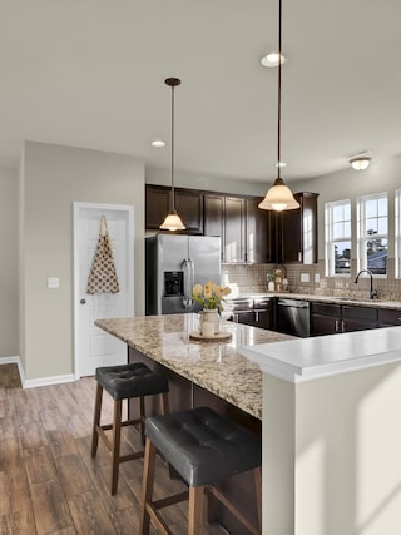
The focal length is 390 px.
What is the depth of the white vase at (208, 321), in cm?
228.3
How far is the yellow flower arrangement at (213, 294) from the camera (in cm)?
230.3
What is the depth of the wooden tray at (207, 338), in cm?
227.0
